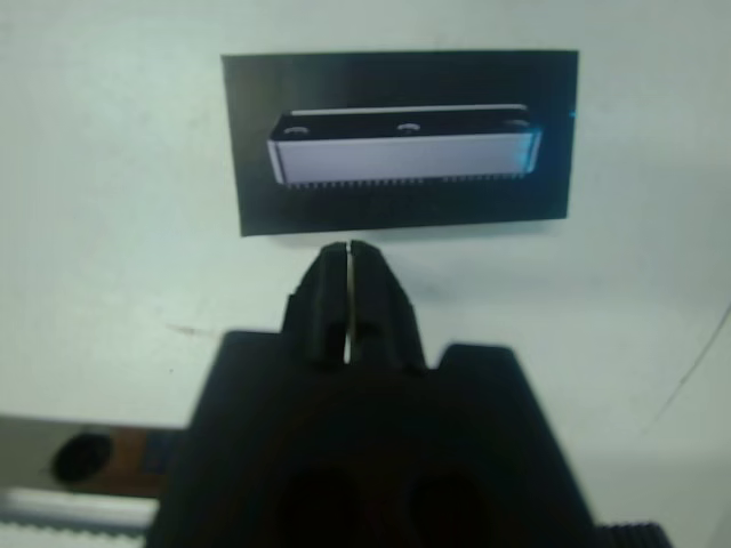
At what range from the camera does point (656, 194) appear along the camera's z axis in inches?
5.62

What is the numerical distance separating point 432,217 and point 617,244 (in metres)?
0.089

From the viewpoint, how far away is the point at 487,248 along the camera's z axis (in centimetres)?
14.3

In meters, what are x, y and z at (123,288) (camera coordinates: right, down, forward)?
(-0.090, 0.005, 0.137)

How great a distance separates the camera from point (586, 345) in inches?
6.13

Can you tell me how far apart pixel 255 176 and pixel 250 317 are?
0.192ft

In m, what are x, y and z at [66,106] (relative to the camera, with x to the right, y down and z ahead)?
(-0.105, -0.063, 0.124)

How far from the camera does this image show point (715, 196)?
14.5 cm

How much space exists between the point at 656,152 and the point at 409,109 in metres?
0.112

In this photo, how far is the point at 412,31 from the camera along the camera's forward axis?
126mm

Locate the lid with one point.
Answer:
(400, 143)

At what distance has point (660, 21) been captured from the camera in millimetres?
132

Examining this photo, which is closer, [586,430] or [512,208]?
[512,208]

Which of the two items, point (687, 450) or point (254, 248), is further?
point (687, 450)

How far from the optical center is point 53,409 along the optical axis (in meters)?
0.146

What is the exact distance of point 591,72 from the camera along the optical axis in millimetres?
134

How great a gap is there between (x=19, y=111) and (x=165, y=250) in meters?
0.074
